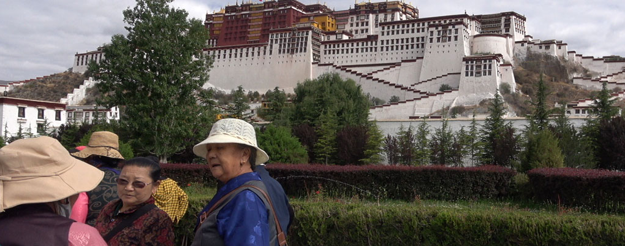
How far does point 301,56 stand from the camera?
2590 inches

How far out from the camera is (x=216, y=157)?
2612mm

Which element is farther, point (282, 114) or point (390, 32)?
point (390, 32)

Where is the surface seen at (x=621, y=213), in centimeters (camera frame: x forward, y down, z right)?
(1018, 176, 600)

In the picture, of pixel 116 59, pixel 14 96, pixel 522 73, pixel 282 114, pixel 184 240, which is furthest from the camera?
pixel 14 96

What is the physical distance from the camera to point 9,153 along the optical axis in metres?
1.86

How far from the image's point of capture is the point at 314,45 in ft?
218

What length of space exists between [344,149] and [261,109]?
1197 inches

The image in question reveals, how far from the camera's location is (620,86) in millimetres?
56052

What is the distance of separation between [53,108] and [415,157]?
46240mm

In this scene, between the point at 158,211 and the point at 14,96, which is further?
the point at 14,96

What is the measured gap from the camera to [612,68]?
202ft

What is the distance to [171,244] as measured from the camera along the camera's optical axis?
2.95m

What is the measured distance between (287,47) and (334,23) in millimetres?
13405

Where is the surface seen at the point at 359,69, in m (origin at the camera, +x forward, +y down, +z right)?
(63.40, -6.20, 5.55)

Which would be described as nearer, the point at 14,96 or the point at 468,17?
the point at 468,17

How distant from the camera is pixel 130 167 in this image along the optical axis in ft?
10.6

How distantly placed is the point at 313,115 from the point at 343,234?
31.0 m

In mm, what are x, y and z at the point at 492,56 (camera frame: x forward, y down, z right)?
(53626, -6704, 18071)

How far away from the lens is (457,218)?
5.84 meters

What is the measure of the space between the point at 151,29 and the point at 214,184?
687cm

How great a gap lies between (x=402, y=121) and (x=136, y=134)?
14347 mm

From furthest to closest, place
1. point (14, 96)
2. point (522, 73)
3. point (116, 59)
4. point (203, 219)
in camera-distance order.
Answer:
point (14, 96) → point (522, 73) → point (116, 59) → point (203, 219)
